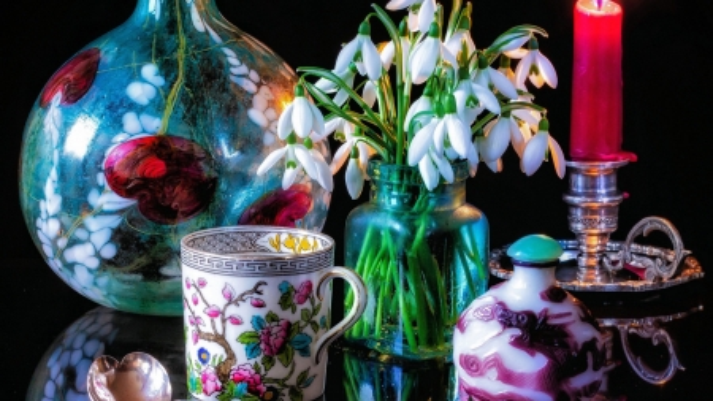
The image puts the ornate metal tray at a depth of 1.104m.
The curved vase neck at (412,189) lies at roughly 0.946m from the camera.
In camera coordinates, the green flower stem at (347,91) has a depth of 0.948m.
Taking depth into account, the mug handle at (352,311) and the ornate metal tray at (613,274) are 0.250m apart.
